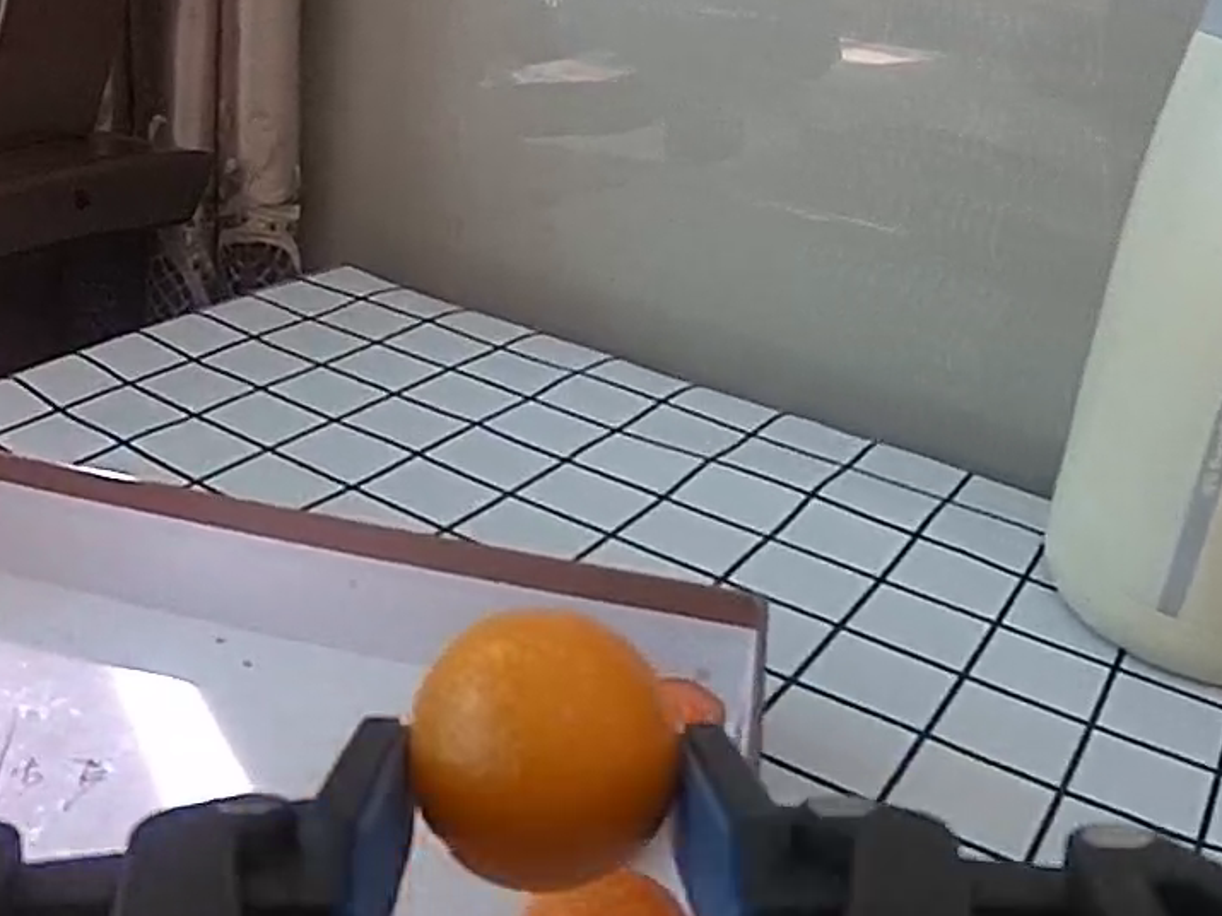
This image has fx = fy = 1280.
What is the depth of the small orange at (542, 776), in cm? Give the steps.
Real size ≈ 3.2 cm
Opposite edges: (542, 609), (542, 889)
Size in pixels = 889 − 609 = 280 px
Depth = focal length × real size ÷ size in pixels = 1280 × 3.2 ÷ 280 = 14.6 cm
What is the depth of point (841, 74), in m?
0.563
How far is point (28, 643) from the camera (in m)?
0.379
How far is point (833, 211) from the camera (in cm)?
58.6
